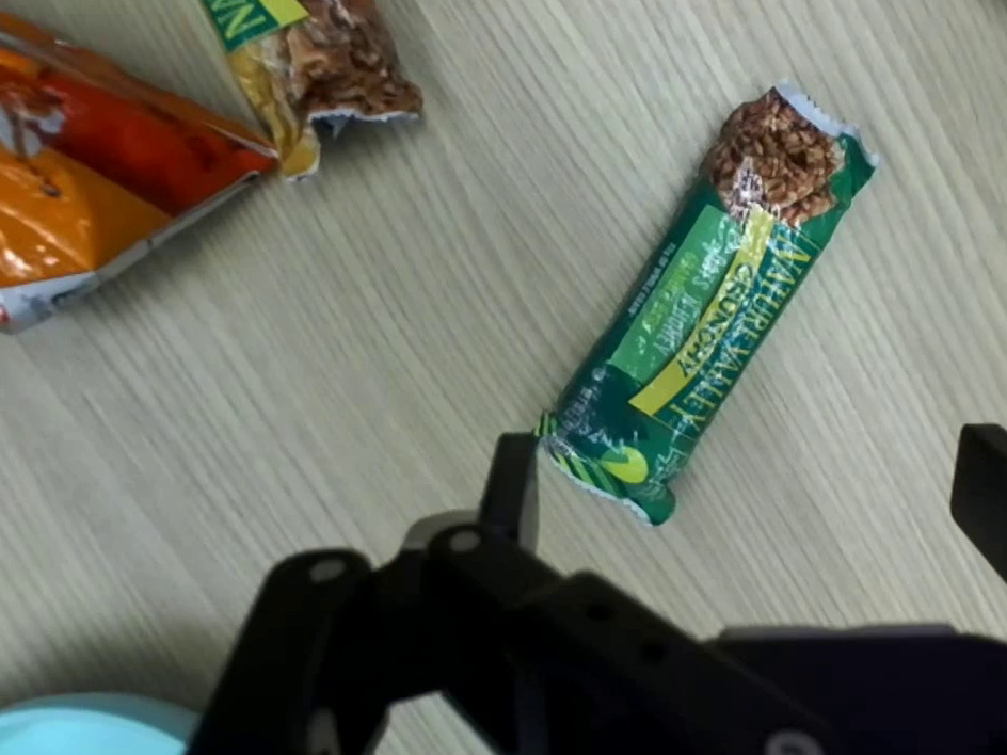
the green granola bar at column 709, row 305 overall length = 12.5 cm
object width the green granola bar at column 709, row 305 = 4.0 cm
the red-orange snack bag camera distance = 18.5 cm
